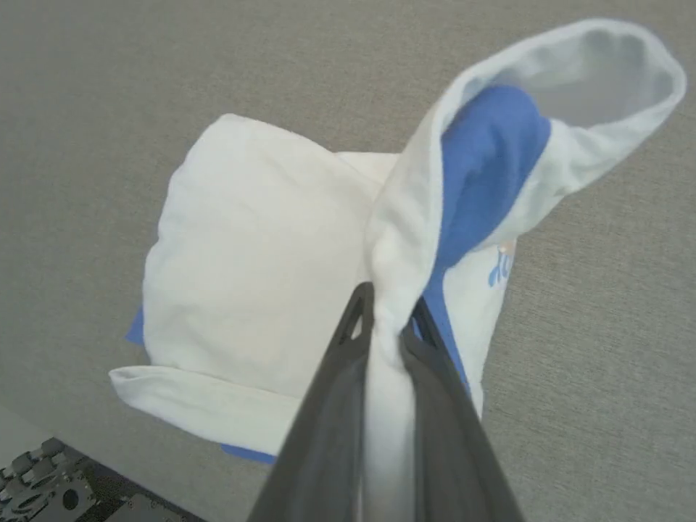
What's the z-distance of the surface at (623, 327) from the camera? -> 7.2 in.
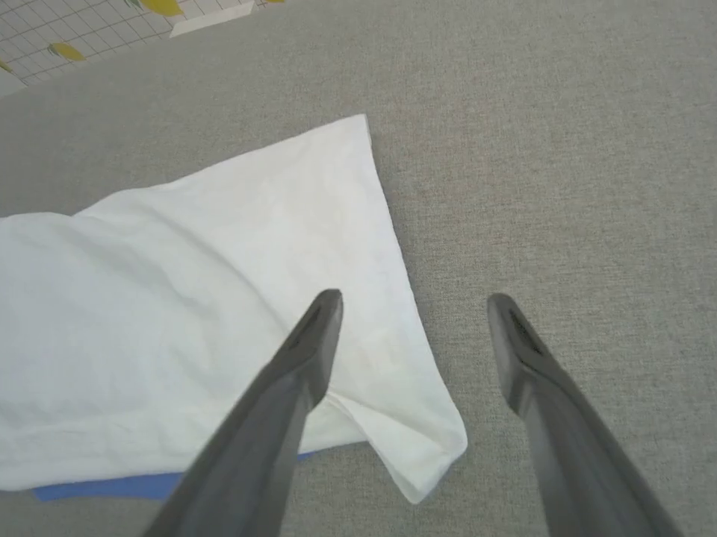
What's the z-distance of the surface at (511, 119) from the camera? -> 8.6 in.
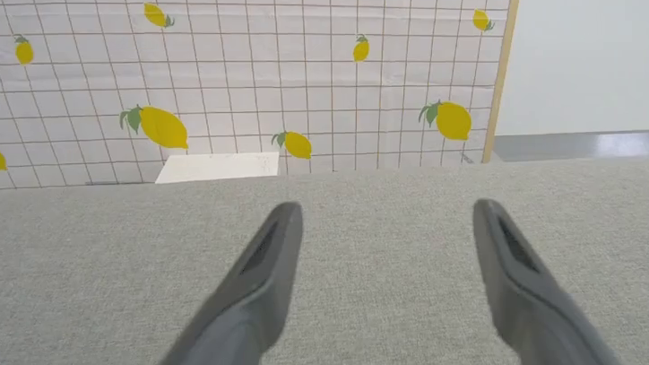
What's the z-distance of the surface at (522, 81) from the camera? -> 42.7 in.
